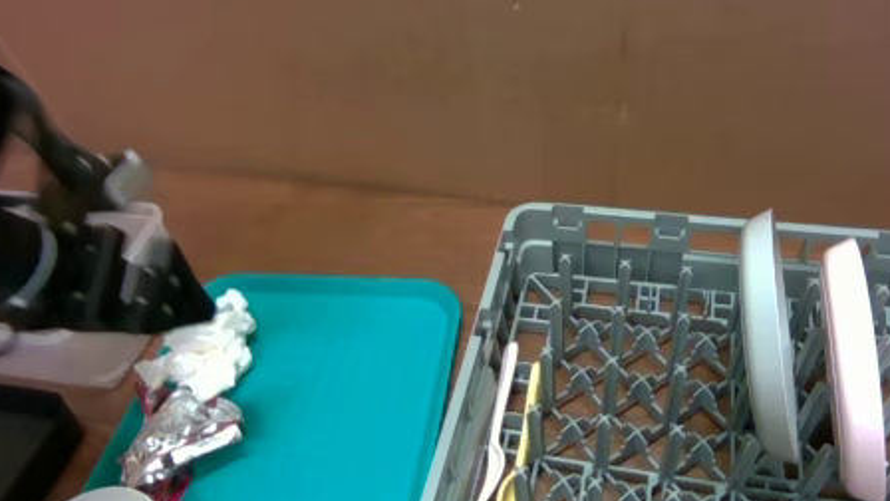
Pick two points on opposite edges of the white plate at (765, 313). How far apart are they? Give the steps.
Real size ≈ 15.8 cm
Opposite edges: (753, 219), (780, 458)
Apparent size = √((780 - 753)² + (458 - 219)²) = 241 px
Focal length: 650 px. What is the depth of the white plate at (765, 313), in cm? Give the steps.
Depth = focal length × real size / apparent size = 650 × 15.8 / 241 = 42.6 cm
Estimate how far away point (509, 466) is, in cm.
54.0
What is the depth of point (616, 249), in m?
0.608
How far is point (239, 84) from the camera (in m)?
0.747
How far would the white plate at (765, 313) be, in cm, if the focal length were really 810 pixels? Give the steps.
Depth = focal length × real size / apparent size = 810 × 15.8 / 241 = 53.1 cm
